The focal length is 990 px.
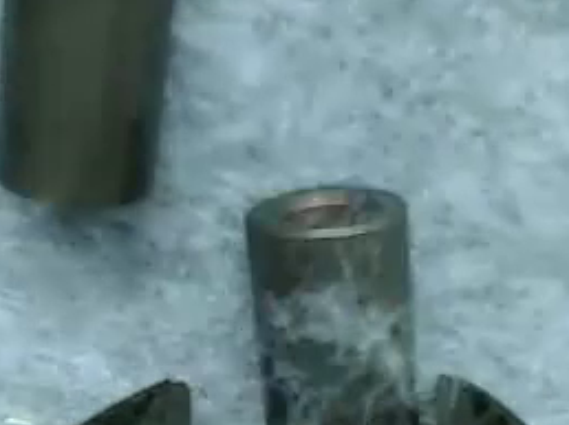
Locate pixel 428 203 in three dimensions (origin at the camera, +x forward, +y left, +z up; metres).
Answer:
(0.115, -0.017, 0.001)

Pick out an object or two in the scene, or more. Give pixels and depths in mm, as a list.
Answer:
- sleeve [331, 327]: 106 mm

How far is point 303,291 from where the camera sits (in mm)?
105

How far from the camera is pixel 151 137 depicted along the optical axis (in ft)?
0.35

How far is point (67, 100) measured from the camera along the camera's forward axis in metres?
0.10

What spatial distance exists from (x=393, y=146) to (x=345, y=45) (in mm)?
13

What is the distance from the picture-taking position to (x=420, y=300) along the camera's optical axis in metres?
0.12

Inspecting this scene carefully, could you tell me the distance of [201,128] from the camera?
115mm

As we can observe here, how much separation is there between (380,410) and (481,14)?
0.04 metres

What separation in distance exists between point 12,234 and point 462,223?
5.4 centimetres

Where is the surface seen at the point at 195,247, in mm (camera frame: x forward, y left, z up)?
(120, 11, -4)

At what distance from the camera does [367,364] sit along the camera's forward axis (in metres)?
0.11

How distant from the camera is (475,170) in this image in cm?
11.3

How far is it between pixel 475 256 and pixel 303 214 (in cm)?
2.2

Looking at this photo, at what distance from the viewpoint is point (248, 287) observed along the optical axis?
121mm
